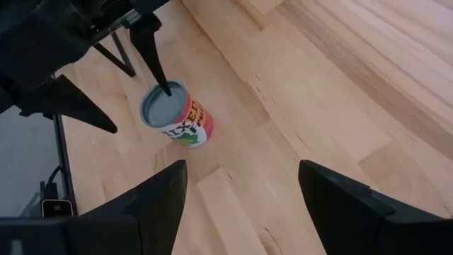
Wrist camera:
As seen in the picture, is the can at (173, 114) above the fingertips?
yes
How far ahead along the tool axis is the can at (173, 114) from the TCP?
0.159 meters
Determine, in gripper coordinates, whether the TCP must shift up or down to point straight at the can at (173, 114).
down
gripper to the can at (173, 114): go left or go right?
left
